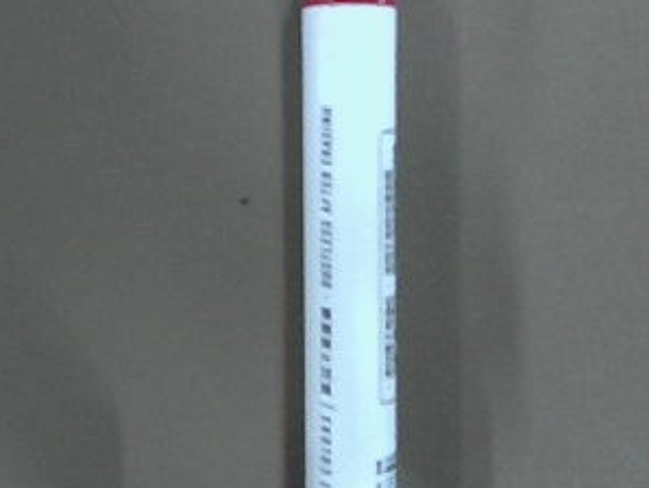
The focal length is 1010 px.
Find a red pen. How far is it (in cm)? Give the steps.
Location: (351, 299)
Edges: (303, 288), (395, 288)
Size in the image = 395 − 303 = 92 px
Actual size ≈ 1.5 cm
Distance from the camera = focal length × actual size ÷ size in the image = 1010 × 1.5 ÷ 92 = 16.5 cm
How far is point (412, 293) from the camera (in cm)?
17.8
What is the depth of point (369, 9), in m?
0.166
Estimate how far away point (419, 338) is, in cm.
17.8
